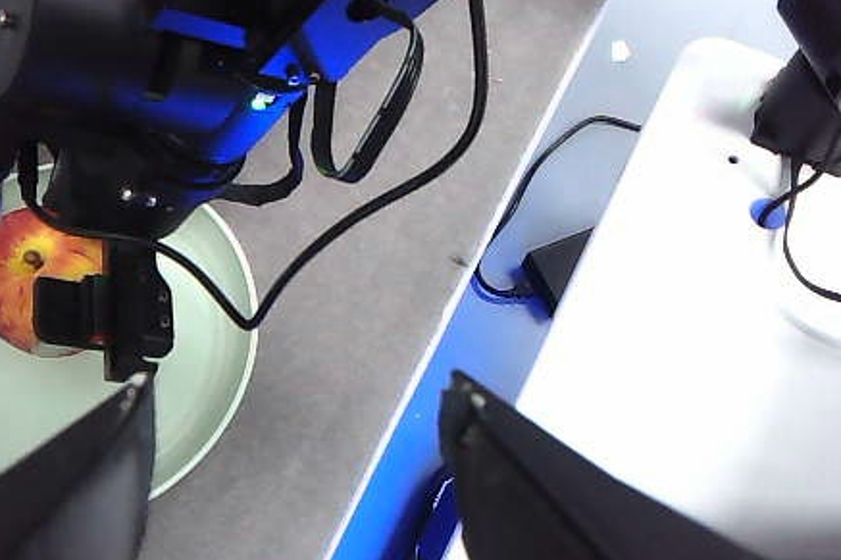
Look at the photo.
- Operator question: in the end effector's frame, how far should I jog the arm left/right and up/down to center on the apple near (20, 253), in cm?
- left by 13.4 cm, down by 8.6 cm
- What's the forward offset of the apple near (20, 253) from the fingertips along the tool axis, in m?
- 0.280 m
